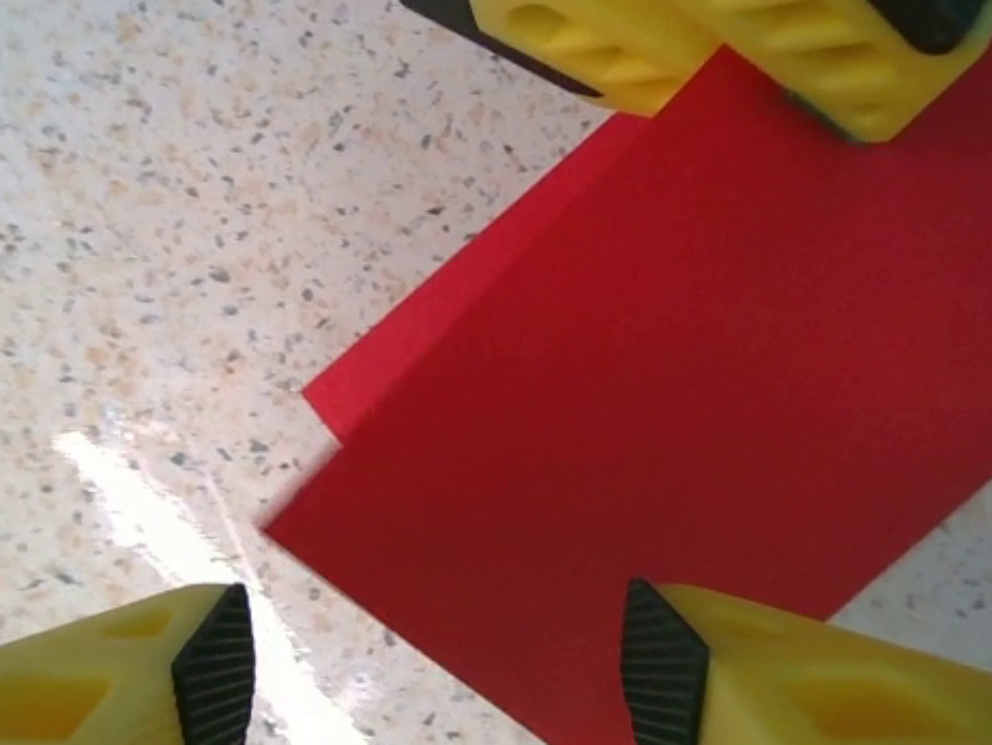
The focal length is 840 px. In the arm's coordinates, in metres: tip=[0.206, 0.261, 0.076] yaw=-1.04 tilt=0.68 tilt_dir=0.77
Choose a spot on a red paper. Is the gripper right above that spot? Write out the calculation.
Red paper: at (778, 338)
Going straight down, the gripper lands at: (505, 567)
Error right in the image: about 0.044 m
Error up in the image: about 0.036 m
Image right, in the arm's axes = (cos(yaw), sin(yaw)) = (cos(-1.04), sin(-1.04)) = (0.506, -0.862)
Image up, in the arm's axes = (-sin(yaw), cos(yaw)) = (0.862, 0.506)
Move = error right * image right + error up * image up = 0.044 * (0.506, -0.862) + 0.036 * (0.862, 0.506) = (0.053, -0.020) m
Target = tip + move = (0.206, 0.261) + (0.053, -0.020) = (0.259, 0.241) m
Distance to move = sqrt(0.053^2 + (-0.020)^2) = 0.057 m
Lined up (within 0.02 m)? 0.057 >= 0.02, so no
